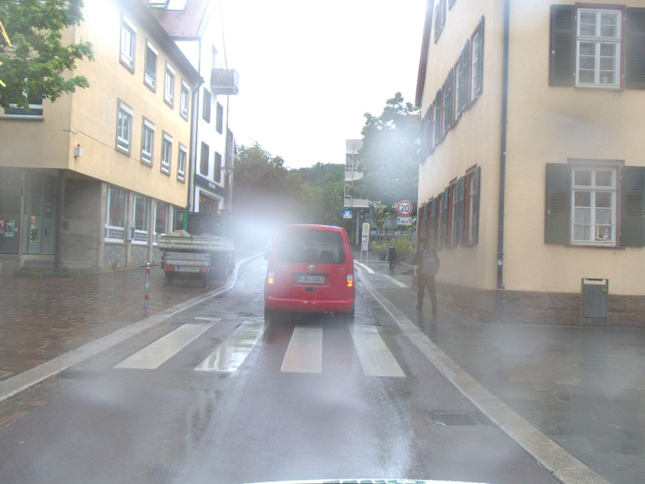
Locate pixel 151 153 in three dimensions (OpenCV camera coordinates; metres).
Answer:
(-7.83, -3.86, 30.04)

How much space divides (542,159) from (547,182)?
1.52ft

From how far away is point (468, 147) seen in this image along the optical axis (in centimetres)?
1525

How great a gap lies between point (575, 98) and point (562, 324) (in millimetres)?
4266

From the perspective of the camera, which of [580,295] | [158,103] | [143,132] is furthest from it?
[158,103]

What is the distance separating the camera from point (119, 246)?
26648 millimetres

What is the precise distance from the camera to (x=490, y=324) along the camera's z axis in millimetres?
12590

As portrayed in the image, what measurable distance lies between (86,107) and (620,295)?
17749 mm

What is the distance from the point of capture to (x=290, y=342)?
9.80 meters

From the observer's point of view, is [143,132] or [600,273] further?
[143,132]

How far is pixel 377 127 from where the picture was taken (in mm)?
30806

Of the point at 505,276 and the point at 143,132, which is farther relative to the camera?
the point at 143,132

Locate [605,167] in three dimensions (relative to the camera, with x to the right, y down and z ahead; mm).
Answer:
(5727, -1424, 13009)

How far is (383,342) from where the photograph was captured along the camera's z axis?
33.3ft

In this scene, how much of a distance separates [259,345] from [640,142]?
8525 mm

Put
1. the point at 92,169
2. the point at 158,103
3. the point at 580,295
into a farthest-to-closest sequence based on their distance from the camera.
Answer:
1. the point at 158,103
2. the point at 92,169
3. the point at 580,295

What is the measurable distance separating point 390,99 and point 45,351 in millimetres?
24817

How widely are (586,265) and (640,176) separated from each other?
79.0 inches

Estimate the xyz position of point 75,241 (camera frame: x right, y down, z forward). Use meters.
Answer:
(-9.16, -0.02, 24.46)

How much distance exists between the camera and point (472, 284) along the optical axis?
1419cm

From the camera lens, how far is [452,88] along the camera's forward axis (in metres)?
17.5

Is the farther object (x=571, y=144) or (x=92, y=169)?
(x=92, y=169)

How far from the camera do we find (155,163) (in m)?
30.7
